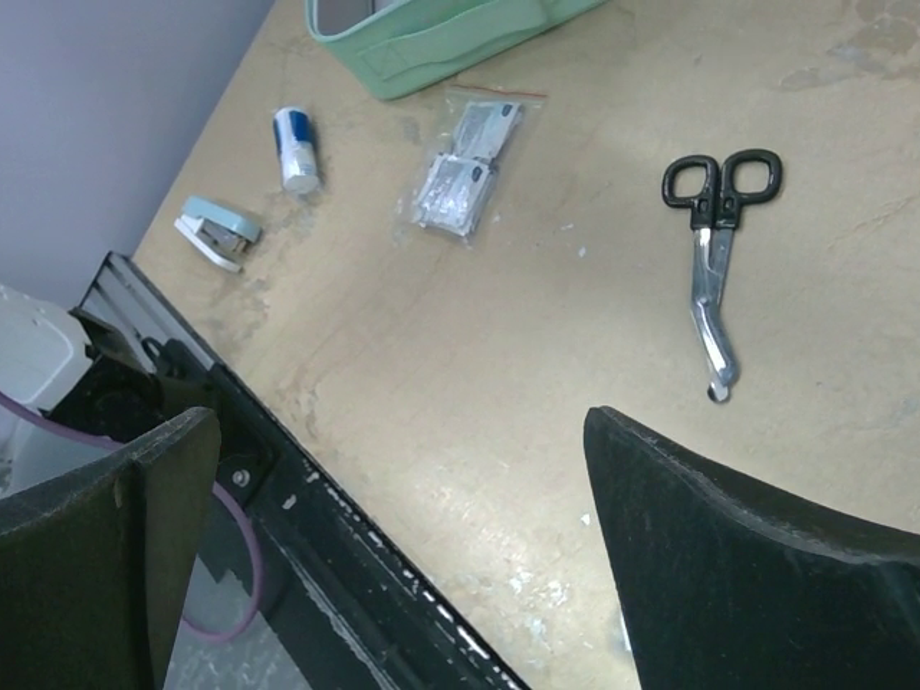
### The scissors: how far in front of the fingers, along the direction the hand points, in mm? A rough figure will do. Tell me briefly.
The approach-axis offset between the TCP and the scissors is 207 millimeters.

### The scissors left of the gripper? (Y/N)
N

